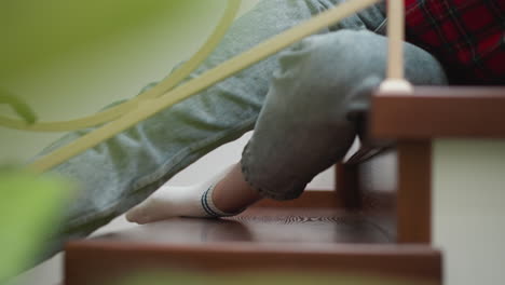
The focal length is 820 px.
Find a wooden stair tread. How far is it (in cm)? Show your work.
Pixel: (257, 229)
Opposite edges: (89, 240), (378, 227)
Span in the image = √((378 − 89)² + (240 − 227)²) = 289 px
Physical span ≈ 50.3 cm
Distance from the camera = focal length × physical span ÷ span in the image = 820 × 50.3 ÷ 289 = 142.7 cm
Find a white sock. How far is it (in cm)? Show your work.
Pixel: (178, 203)
Opposite edges: (126, 214), (212, 195)
Span in the image = √((212 − 126)² + (214 − 195)²) = 88 px
Physical span ≈ 18.8 cm
Distance from the camera = focal length × physical span ÷ span in the image = 820 × 18.8 ÷ 88 = 175.2 cm
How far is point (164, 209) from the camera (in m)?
1.763
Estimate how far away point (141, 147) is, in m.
1.300
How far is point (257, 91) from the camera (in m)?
1.487
